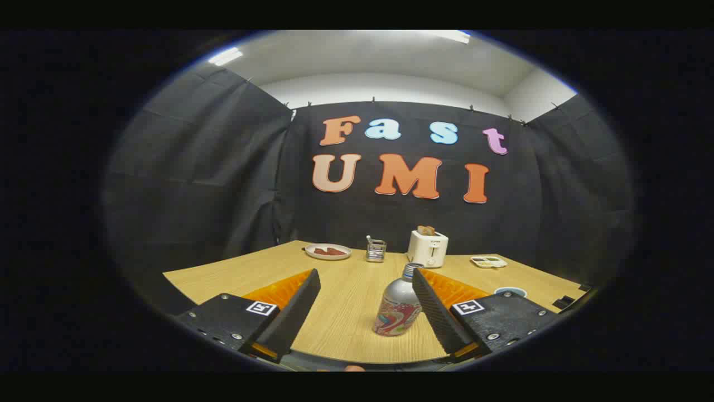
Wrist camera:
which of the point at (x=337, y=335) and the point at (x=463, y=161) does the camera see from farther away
The point at (x=463, y=161), I'd say.

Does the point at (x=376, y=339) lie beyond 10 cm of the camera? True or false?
true

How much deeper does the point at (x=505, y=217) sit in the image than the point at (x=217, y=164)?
Approximately 10.0 cm.

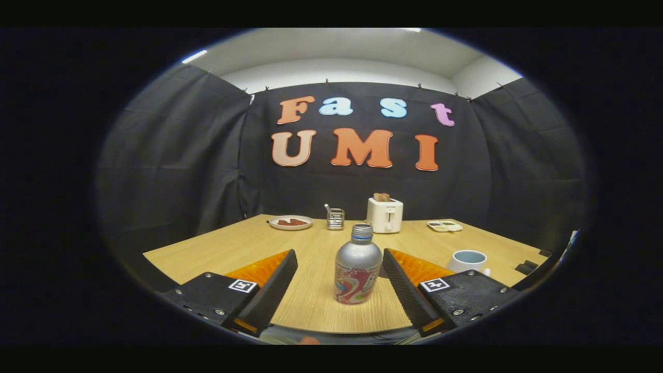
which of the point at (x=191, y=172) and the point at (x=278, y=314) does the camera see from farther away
The point at (x=191, y=172), I'd say.

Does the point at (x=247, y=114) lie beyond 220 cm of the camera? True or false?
false

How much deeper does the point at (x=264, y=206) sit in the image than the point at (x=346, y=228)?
Approximately 26.5 cm.

